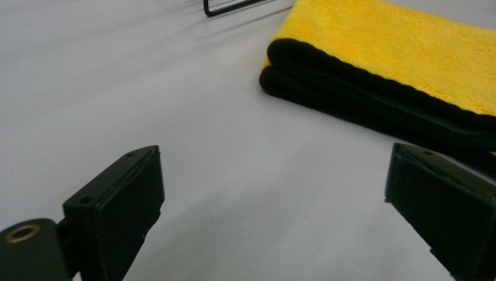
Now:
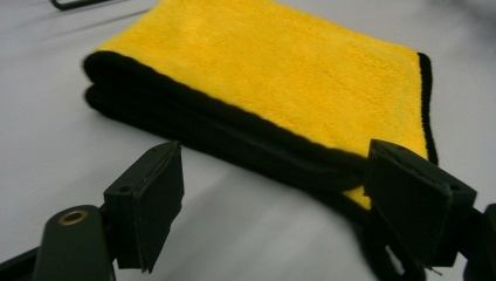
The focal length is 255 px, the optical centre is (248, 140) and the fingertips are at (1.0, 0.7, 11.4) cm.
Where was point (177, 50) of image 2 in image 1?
[322, 40]
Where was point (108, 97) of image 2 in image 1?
[284, 76]
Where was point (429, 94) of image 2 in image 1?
out of view
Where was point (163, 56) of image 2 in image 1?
[318, 44]
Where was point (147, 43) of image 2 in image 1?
[304, 34]
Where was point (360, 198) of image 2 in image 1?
out of view
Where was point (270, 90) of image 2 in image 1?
[409, 70]
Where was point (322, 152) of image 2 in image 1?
[474, 118]
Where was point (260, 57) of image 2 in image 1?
[387, 46]
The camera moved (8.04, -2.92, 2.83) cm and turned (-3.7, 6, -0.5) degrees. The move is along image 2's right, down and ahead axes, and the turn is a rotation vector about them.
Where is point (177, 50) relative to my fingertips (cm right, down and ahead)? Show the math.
In image 1: (322, 40)
Lens distortion: small
With the camera's turn undone = (322, 40) rotated by (3.7, -6, 0.5) degrees = (296, 24)
Parallax in x = 296 − 177 = 119 px
Pixels from centre = 296 − 248 = 48 px
Depth = (focal length × move right − pixels from centre × move ahead) / parallax = (255 × 8.04 − 48 × 2.83) / 119 = (2050.2 − 135.84) / 119 = 1914.36 / 119 = 16.1 cm
Right of the camera = (x − centre x) × depth / focal length = (177 − 248) × 16.1 / 255 = -4.5 cm
Down from the camera = (y − centre y) × depth / focal length = (50 − 140) × 16.1 / 255 = -5.7 cm
Offset = (right, down, depth) − fingertips = (-4.5, -5.7, 16.1) − (1.0, 0.7, 11.4) = (-5.5, -6.4, 4.7) cm
Between the fingers? no
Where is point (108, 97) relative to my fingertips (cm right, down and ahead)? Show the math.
In image 1: (284, 76)
Lens distortion: small
With the camera's turn undone = (284, 76) rotated by (3.7, -6, 0.5) degrees = (258, 59)
Parallax in x = 258 − 108 = 150 px
Pixels from centre = 258 − 248 = 10 px
Depth = (focal length × move right − pixels from centre × move ahead) / parallax = (255 × 8.04 − 10 × 2.83) / 150 = (2050.2 − 28.3) / 150 = 2021.9 / 150 = 13.5 cm
Right of the camera = (x − centre x) × depth / focal length = (108 − 248) × 13.5 / 255 = -7.4 cm
Down from the camera = (y − centre y) × depth / focal length = (97 − 140) × 13.5 / 255 = -2.3 cm
Offset = (right, down, depth) − fingertips = (-7.4, -2.3, 13.5) − (1.0, 0.7, 11.4) = (-8.4, -3.0, 2.1) cm
Between the fingers? no
